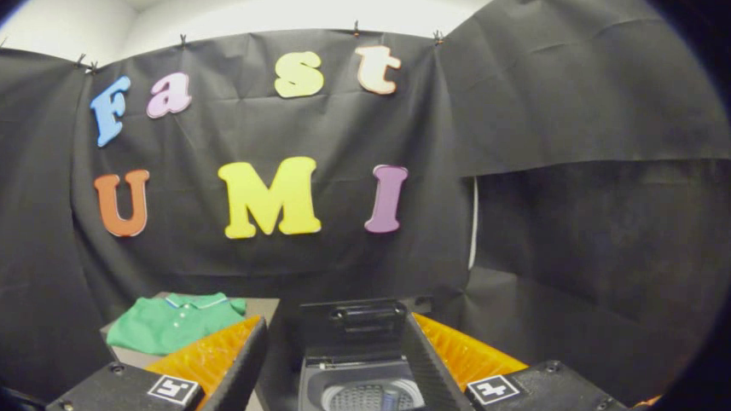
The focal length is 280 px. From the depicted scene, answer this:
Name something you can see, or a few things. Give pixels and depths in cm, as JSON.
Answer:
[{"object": "green polo shirt", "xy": [175, 323], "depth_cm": 44.0}]

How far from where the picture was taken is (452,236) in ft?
3.524

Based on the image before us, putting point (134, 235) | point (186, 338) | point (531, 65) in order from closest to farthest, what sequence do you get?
point (186, 338) → point (531, 65) → point (134, 235)

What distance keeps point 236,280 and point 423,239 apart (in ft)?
2.529

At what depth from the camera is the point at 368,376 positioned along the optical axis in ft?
2.069

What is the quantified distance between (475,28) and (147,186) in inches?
57.63

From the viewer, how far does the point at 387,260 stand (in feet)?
3.603

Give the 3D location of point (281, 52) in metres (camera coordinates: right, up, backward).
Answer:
(-0.323, 0.726, -0.919)

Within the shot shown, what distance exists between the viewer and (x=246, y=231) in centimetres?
92.9

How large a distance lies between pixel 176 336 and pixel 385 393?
0.586 metres

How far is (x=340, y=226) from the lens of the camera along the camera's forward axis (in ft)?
3.375

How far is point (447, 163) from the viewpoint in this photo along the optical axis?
1.058 m

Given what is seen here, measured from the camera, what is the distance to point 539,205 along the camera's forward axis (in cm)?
75.2

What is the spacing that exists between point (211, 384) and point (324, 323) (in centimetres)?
65.7

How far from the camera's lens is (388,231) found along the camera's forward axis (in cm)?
108.6

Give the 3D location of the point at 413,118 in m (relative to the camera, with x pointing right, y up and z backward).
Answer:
(0.197, 0.398, -1.046)

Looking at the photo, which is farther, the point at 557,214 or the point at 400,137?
the point at 400,137

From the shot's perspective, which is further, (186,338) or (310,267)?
(310,267)
